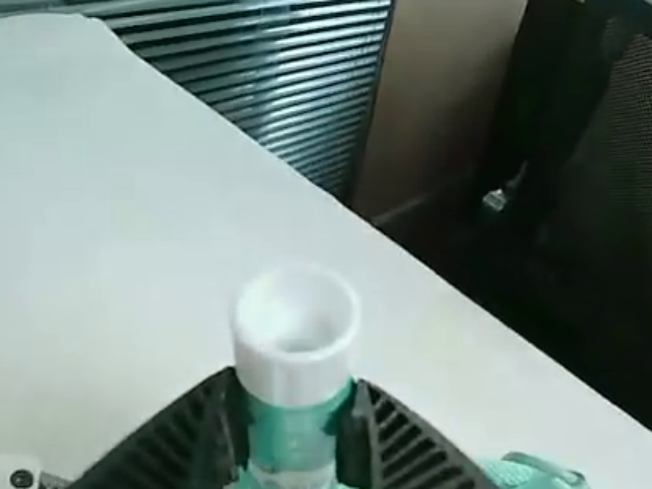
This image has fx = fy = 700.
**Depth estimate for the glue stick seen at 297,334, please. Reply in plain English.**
Along the camera's viewing axis, the glue stick seen at 297,334 is 12.8 cm out.

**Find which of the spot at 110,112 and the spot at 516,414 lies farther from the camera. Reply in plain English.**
In terms of distance to the camera, between the spot at 110,112 and the spot at 516,414 the larger belongs to the spot at 110,112.

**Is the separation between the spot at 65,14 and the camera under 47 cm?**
no

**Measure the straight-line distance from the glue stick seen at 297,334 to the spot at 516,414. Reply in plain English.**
distance from the glue stick seen at 297,334 to the spot at 516,414 is roughly 38.7 cm

